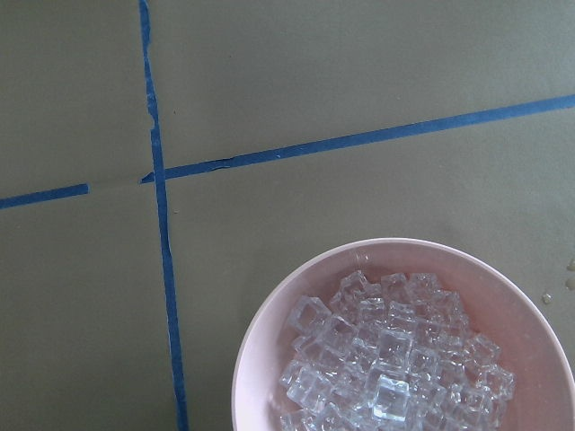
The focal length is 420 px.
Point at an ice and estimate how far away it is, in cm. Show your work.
Position in the image: (310, 312)
Edge pixels: (296, 329), (320, 300)
Span in pixels = sqrt((320 - 296)**2 + (329 - 300)**2) = 38 px
Physical span ~ 2.9 cm
Distance from the camera = focal length * physical span / span in pixels = 420 * 2.9 / 38 = 32.1 cm
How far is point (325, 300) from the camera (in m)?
0.32
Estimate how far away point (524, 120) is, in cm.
35.2
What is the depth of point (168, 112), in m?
0.40
